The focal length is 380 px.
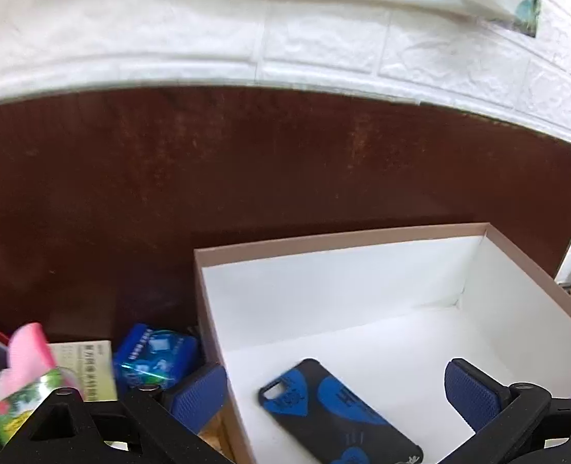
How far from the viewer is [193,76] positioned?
25.0 cm

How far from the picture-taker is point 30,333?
205 millimetres

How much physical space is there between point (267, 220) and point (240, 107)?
3.60 inches

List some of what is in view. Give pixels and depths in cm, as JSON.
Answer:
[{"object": "white box", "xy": [517, 264], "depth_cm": 33.0}, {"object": "blue packet", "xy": [155, 354], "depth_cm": 27.2}, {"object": "phone case", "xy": [340, 421], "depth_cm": 27.7}, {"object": "brown table", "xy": [271, 172], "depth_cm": 28.1}]

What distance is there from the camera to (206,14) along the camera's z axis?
23.3 cm

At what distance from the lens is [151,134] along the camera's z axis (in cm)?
23.9

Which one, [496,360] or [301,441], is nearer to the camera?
[301,441]

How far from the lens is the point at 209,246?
294 mm

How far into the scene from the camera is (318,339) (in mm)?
363

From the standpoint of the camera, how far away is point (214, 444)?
0.236 m

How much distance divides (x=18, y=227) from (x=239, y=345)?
21.9 centimetres

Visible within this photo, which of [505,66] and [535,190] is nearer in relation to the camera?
[505,66]

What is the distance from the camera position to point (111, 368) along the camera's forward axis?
275 mm

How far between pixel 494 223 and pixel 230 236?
0.955ft

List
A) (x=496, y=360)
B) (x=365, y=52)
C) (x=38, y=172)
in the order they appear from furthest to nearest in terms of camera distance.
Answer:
(x=496, y=360)
(x=365, y=52)
(x=38, y=172)

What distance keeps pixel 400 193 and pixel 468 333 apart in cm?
19.0

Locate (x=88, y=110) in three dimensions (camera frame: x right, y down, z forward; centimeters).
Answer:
(-12.9, -8.1, 21.7)

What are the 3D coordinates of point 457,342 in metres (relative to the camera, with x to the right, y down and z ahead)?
(0.185, 0.118, 0.373)
